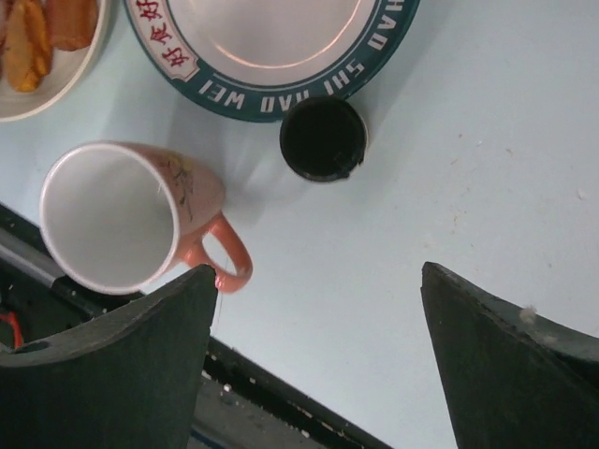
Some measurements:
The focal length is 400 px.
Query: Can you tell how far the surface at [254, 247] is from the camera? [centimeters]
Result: The depth is 31.6 centimeters.
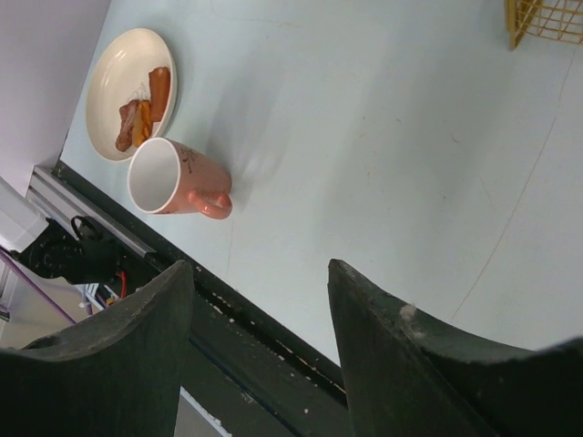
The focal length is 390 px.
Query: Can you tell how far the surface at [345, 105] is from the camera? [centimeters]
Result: The depth is 41.3 centimeters.
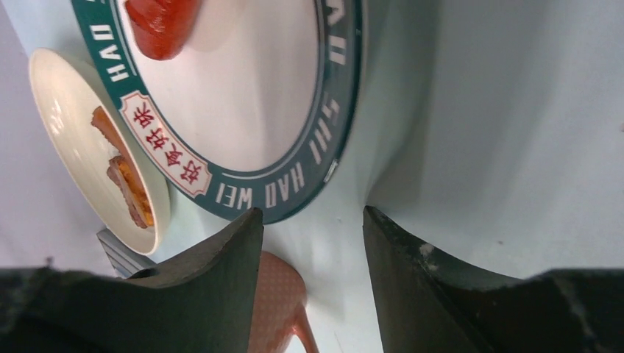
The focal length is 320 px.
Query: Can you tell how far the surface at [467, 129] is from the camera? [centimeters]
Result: The depth is 10.8 centimeters.
